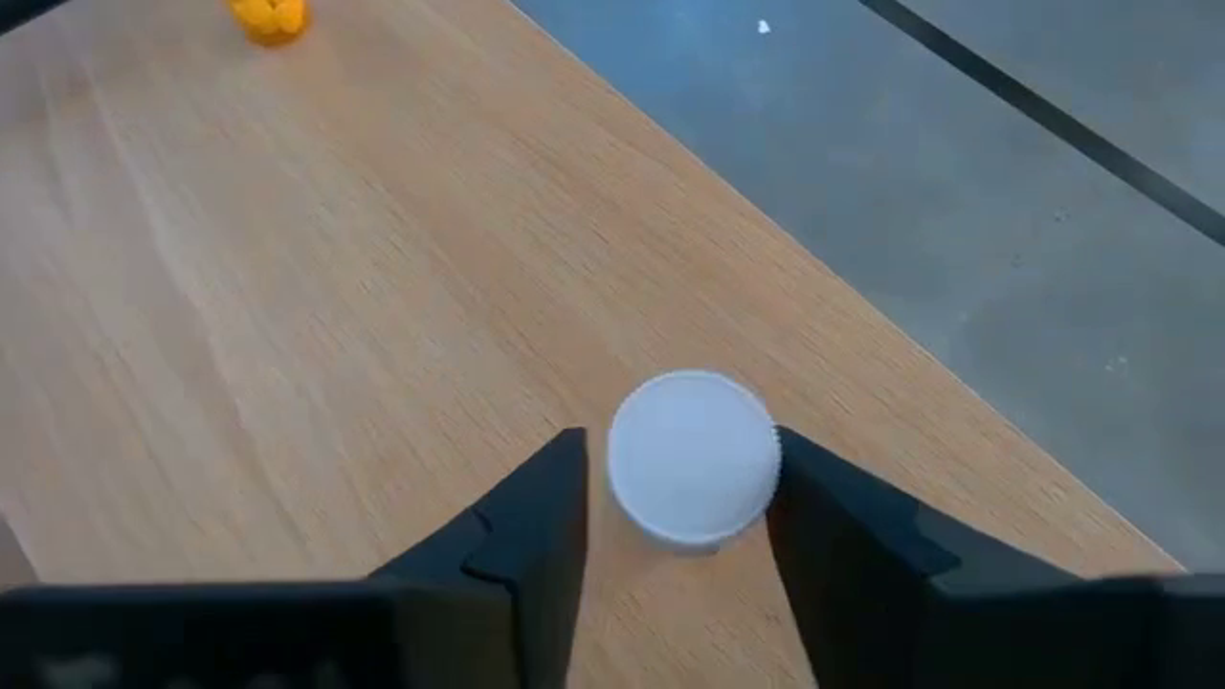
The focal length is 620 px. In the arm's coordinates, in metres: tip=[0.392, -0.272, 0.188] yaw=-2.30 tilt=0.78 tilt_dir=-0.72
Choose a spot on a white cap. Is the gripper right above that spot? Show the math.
White cap: pixel (695, 456)
Where the gripper would land: (685, 451)
Offset right in the image ≈ -0.001 m
Offset up in the image ≈ -0.005 m
Image right, in the arm's axes = (cos(yaw), sin(yaw)) = (cos(-2.30), sin(-2.30)) = (-0.666, -0.746)
Image up, in the arm's axes = (-sin(yaw), cos(yaw)) = (0.746, -0.666)
Move = offset right × image right + offset up × image up = -0.001 × (-0.666, -0.746) + (-0.005) × (0.746, -0.666) = (-0.003, 0.004) m
Goal = tip + move = (0.392, -0.272) + (-0.003, 0.004) = (0.389, -0.268) m
Length of the move = √((-0.003)² + 0.004²) = 0.005 m
Lined up (within 0.02 m)? 0.005 < 0.02, so yes
